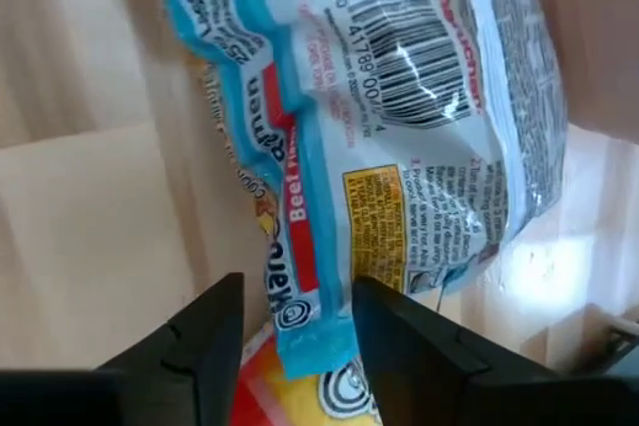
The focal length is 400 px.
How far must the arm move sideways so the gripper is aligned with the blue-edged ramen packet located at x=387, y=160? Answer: Roughly 0.7 inches to the right for the blue-edged ramen packet located at x=387, y=160.
